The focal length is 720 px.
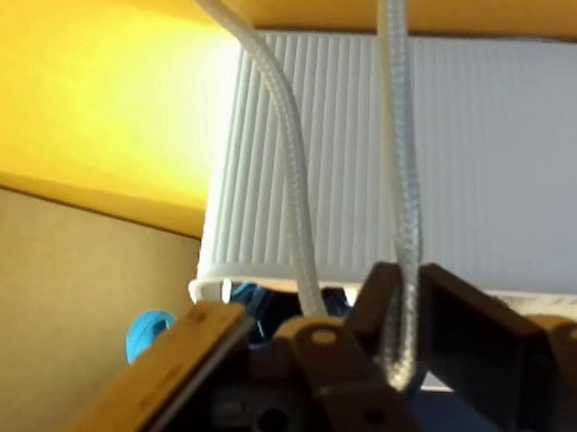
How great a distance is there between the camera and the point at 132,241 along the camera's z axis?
715mm

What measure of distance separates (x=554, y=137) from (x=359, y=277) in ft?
0.453

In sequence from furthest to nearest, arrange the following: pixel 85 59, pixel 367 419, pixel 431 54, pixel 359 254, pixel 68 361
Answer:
1. pixel 68 361
2. pixel 85 59
3. pixel 431 54
4. pixel 359 254
5. pixel 367 419

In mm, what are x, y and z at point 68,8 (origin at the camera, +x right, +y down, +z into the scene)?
(-127, -120, 417)

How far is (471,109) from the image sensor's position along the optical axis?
0.398m

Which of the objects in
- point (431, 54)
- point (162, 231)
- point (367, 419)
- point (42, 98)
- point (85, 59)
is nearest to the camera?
point (367, 419)

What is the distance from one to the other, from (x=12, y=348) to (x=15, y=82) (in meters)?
0.255

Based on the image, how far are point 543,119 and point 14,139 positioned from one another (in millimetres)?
395

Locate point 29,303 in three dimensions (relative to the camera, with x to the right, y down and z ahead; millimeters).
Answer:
(-235, 80, 648)

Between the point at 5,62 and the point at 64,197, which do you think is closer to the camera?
the point at 5,62

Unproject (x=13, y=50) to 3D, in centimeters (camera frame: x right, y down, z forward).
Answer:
(-17.5, -10.5, 45.7)

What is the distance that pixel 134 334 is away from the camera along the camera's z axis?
0.547 meters

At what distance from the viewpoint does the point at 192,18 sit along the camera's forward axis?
16.47 inches

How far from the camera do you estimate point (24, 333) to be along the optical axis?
639mm

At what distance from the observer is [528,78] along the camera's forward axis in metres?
0.408

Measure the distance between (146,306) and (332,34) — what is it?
389mm

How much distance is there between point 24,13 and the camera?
42.3 cm

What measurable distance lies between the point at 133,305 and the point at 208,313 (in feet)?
1.935

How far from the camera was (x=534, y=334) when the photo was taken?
0.130 metres

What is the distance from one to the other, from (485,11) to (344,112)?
0.098 metres

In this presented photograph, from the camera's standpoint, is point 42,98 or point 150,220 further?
point 150,220

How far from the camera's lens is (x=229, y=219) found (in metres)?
0.366
